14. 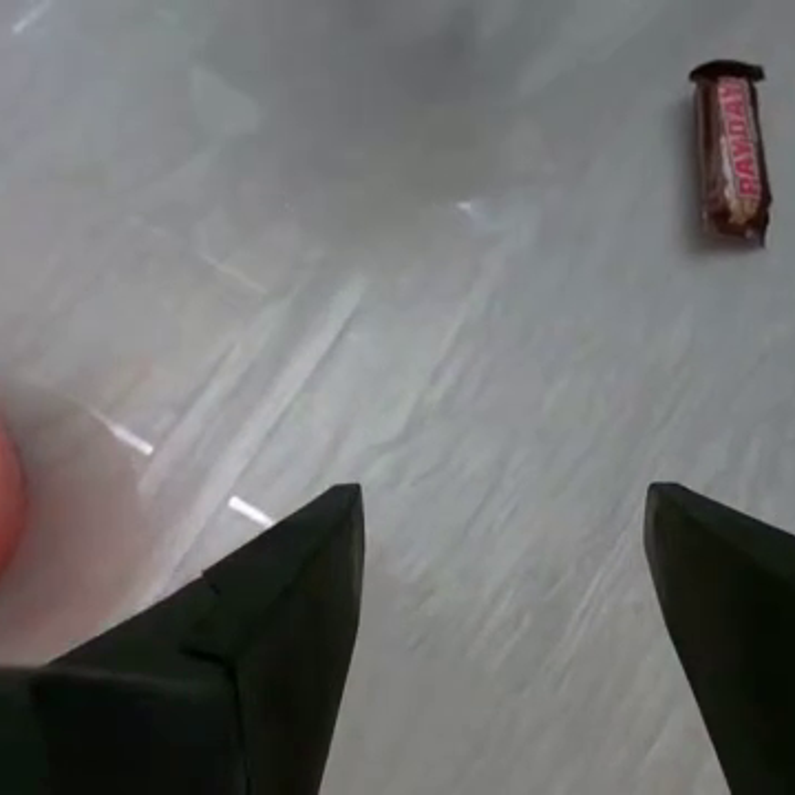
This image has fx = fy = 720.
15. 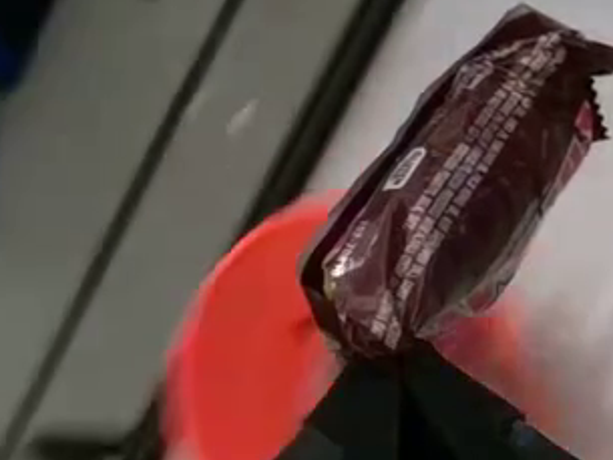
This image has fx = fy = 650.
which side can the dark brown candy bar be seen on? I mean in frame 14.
right

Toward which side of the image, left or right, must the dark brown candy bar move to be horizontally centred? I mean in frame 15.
left

